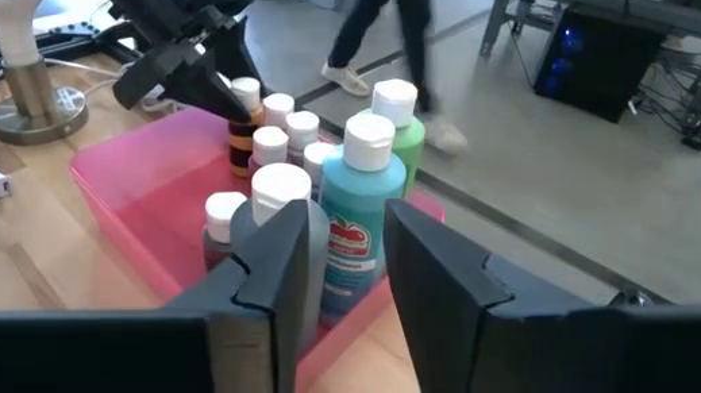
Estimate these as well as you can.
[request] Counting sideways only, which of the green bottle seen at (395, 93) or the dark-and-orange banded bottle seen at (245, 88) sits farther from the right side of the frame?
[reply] the dark-and-orange banded bottle
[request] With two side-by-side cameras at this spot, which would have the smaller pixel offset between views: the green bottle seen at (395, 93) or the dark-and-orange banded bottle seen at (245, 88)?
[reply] the dark-and-orange banded bottle
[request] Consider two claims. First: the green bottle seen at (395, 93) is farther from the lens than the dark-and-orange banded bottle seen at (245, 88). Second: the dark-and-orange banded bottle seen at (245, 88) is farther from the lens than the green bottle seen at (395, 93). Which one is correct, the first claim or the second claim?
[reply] the second claim
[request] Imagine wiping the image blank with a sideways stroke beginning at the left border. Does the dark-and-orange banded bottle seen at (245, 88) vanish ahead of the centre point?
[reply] yes
